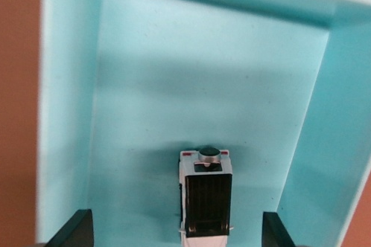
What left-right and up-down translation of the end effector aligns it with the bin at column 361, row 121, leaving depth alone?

right by 14 cm / up by 5 cm

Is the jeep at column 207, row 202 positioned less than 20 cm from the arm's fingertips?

yes

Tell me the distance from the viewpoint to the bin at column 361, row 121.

23 cm

